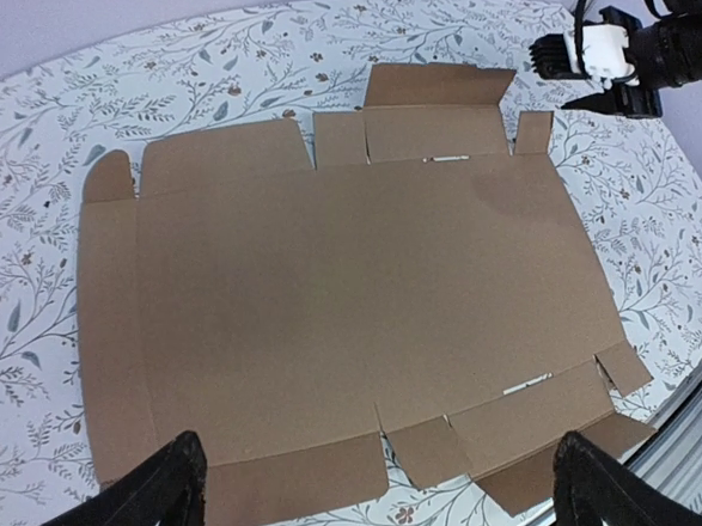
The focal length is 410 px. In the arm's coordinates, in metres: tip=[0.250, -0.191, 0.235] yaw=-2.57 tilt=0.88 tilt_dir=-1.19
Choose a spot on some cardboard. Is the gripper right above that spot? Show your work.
Cardboard: at (291, 311)
Going straight down, the gripper lands at: (313, 437)
Gap right in the image ≈ -0.023 m
Gap up in the image ≈ 0.105 m
Image right, in the arm's axes = (cos(yaw), sin(yaw)) = (cos(-2.57), sin(-2.57)) = (-0.841, -0.541)
Image up, in the arm's axes = (-sin(yaw), cos(yaw)) = (0.541, -0.841)
Move = gap right · image right + gap up · image up = -0.023 · (-0.841, -0.541) + 0.105 · (0.541, -0.841) = (0.076, -0.076) m
New position = tip + move = (0.250, -0.191) + (0.076, -0.076) = (0.326, -0.267) m
Distance to move = √(0.076² + (-0.076)²) = 0.107 m
Lined up (within 0.02 m)? 0.107 ≥ 0.02, so no
